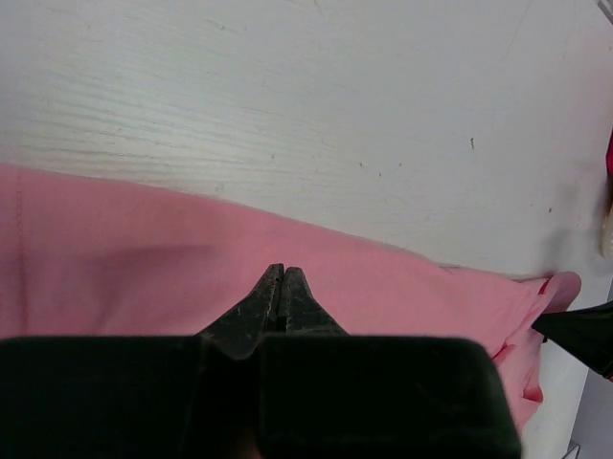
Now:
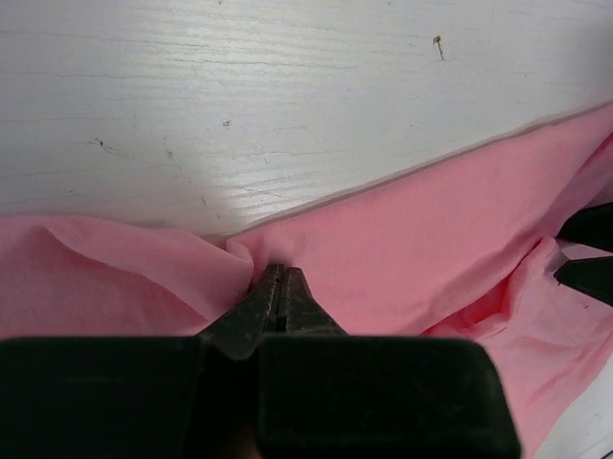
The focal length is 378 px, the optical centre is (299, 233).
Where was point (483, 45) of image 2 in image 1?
[487, 145]
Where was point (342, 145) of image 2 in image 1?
[436, 184]
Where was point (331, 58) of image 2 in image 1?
[438, 142]
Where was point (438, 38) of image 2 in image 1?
[472, 139]
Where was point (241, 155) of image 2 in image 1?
[403, 181]
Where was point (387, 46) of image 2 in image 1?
[456, 140]
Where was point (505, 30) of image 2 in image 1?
[495, 140]
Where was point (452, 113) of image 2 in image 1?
[475, 176]
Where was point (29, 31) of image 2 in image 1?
[357, 113]
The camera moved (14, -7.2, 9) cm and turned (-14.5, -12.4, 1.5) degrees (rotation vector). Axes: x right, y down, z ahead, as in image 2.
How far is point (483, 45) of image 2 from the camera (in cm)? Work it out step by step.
In image 1: (487, 145)
Lens distortion: small
Without the rotation = (487, 145) rotated by (14.5, 12.4, -1.5) degrees = (629, 3)
Shift in x = 629 − 483 = 146 px
Pixels from centre = 629 − 299 = 330 px
Depth = (focal length × move right − pixels from centre × move ahead) ÷ shift = (378 × 14 − 330 × 9) ÷ 146 = (5292 − 2970) ÷ 146 = 2322 ÷ 146 = 15.9 cm
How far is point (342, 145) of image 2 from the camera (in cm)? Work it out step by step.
In image 1: (436, 184)
Lens distortion: small
Without the rotation = (436, 184) rotated by (14.5, 12.4, -1.5) degrees = (551, 63)
Shift in x = 551 − 342 = 209 px
Pixels from centre = 551 − 299 = 252 px
Depth = (focal length × move right − pixels from centre × move ahead) ÷ shift = (378 × 14 − 252 × 9) ÷ 209 = (5292 − 2268) ÷ 209 = 3024 ÷ 209 = 14.5 cm
